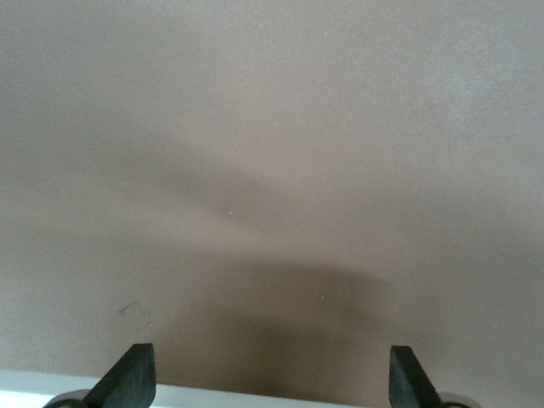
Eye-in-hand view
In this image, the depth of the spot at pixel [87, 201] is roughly 30.2 cm.
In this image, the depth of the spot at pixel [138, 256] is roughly 31.3 cm.
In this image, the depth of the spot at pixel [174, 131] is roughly 28.0 cm.
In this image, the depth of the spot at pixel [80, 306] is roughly 33.2 cm.
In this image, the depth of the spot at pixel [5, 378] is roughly 22.6 cm.
